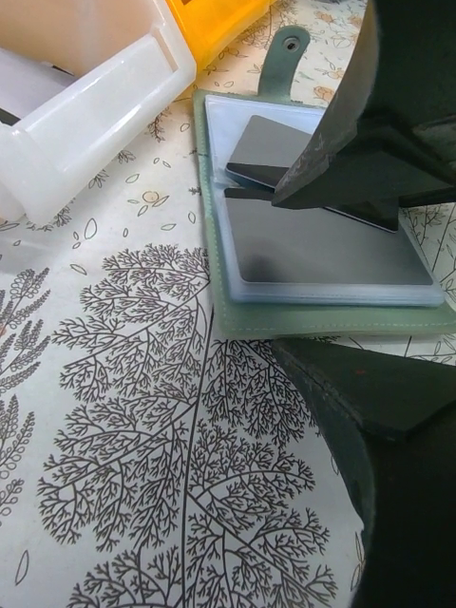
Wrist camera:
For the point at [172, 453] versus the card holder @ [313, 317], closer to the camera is the point at [172, 453].
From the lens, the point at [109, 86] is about 6in away.
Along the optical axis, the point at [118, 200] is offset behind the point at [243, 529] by 2in.
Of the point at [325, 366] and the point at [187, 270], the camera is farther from the point at [187, 270].
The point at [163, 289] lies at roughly 6in from the camera.
